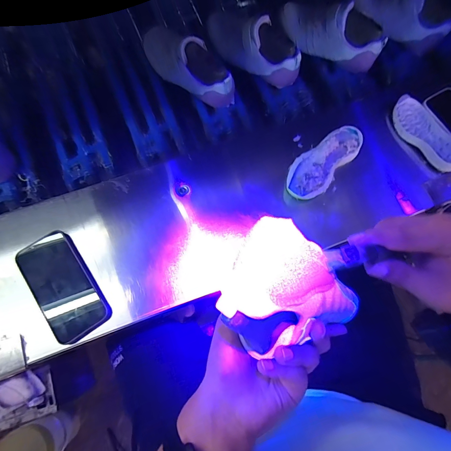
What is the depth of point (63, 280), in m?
0.429
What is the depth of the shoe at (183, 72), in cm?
57.8
